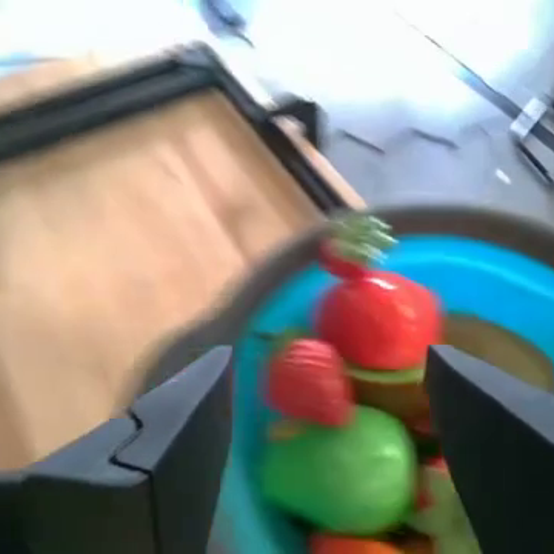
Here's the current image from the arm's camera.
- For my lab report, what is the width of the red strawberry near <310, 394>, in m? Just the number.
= 0.030
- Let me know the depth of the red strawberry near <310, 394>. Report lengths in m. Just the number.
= 0.180
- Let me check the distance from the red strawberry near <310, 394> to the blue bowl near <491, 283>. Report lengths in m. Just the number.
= 0.114
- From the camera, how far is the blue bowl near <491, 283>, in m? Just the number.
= 0.239
